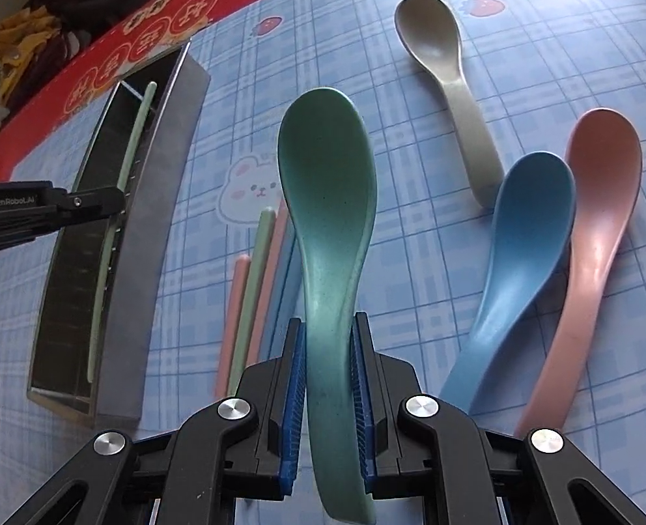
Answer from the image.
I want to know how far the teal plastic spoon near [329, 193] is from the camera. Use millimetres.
123
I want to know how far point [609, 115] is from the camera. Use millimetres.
134
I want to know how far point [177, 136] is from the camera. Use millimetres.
265
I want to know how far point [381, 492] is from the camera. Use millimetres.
68
